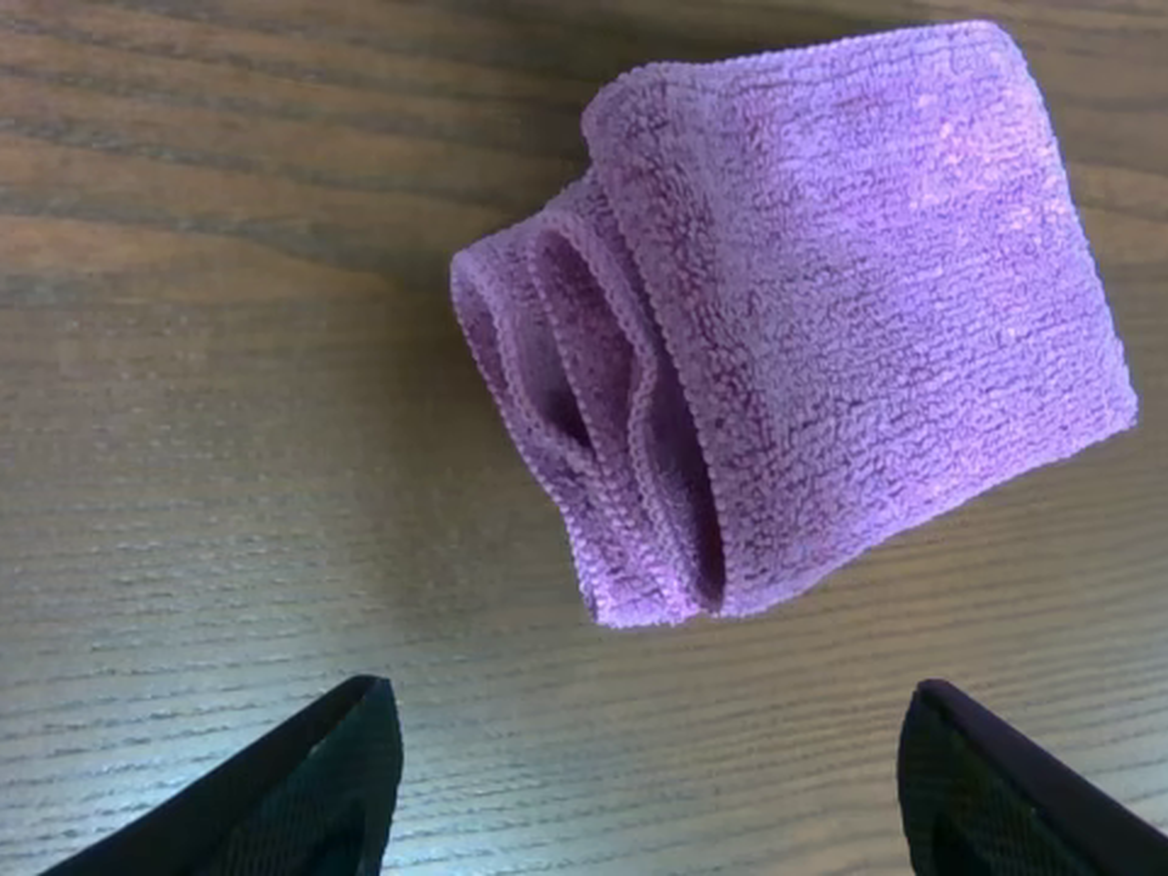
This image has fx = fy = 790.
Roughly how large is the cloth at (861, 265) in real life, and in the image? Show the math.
Actual span: about 14.4 cm
Opposite edges: (506, 427), (1065, 173)
Span in pixels = sqrt((1065 - 506)^2 + (427 - 173)^2) = 614 px
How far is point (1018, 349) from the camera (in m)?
0.176
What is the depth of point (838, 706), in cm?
20.4
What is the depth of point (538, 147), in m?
0.193
